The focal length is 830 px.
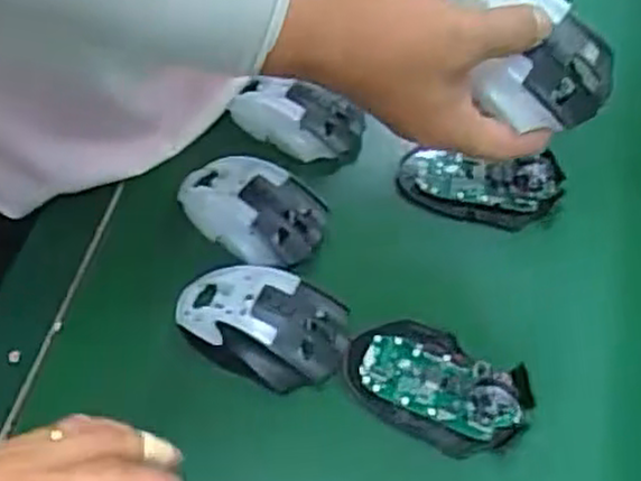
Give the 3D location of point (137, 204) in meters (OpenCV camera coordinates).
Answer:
(-0.137, -0.027, 0.611)

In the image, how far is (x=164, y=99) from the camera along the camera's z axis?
609 millimetres

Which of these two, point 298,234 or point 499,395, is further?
point 298,234

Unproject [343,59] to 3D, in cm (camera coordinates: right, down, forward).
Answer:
(1.1, -8.6, 39.5)

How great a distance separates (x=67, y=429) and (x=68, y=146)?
0.782ft

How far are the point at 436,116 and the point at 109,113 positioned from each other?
9.99 inches

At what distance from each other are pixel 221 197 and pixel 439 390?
20.2cm

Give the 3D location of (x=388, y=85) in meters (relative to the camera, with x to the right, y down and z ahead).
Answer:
(0.033, -0.077, 0.415)

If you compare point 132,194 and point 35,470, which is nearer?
point 35,470

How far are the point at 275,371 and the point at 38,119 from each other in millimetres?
229

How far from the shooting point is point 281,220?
0.58 metres

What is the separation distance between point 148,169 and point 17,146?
113 mm

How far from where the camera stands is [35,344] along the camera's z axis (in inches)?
21.90

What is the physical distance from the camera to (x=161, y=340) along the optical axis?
624 mm

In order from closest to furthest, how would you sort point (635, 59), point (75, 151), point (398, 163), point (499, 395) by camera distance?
1. point (499, 395)
2. point (75, 151)
3. point (398, 163)
4. point (635, 59)

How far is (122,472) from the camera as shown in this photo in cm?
39.4

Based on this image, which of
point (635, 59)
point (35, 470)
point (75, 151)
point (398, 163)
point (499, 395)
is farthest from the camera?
point (635, 59)

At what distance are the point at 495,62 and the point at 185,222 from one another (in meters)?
0.27

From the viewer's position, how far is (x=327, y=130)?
0.64 m

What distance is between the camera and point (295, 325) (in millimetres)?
530

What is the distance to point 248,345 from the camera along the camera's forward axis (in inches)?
20.61

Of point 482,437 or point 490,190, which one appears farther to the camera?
point 490,190

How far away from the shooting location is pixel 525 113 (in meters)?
0.47
